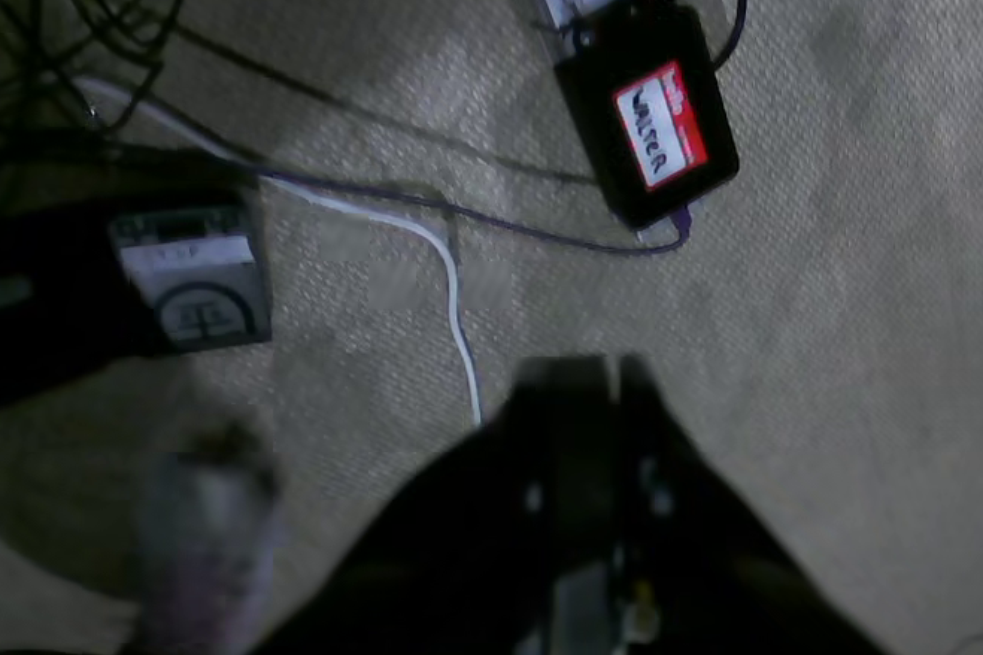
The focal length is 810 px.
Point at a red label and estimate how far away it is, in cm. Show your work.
Location: (649, 117)
Endpoints: (643, 77), (680, 173)
Span in the image = √((680 − 643)² + (173 − 77)²) = 103 px
Physical span ≈ 7.3 cm
Distance = focal length × physical span ÷ span in the image = 810 × 7.3 ÷ 103 = 57.4 cm
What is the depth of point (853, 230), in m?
0.803
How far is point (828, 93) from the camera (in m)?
0.714
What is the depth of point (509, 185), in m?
0.666
